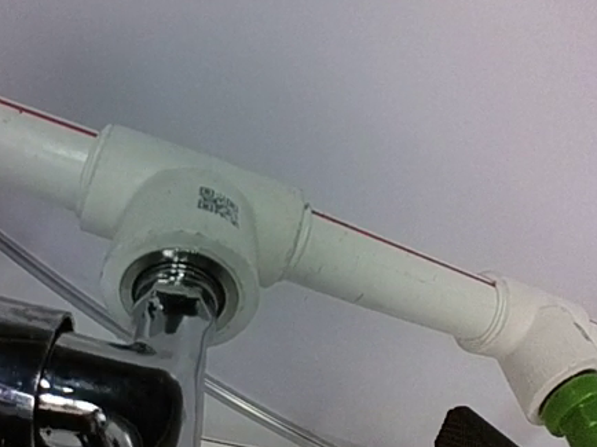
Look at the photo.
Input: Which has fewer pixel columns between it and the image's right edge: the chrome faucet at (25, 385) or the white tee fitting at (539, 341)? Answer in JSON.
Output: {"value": "the white tee fitting"}
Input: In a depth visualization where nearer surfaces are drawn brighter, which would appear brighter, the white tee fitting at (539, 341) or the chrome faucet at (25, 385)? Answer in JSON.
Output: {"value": "the chrome faucet"}
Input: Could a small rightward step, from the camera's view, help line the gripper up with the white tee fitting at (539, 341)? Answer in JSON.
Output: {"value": "yes"}
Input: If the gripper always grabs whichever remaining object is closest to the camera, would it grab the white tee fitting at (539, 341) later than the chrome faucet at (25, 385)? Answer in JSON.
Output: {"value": "yes"}
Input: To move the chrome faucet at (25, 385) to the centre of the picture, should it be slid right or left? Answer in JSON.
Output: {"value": "right"}
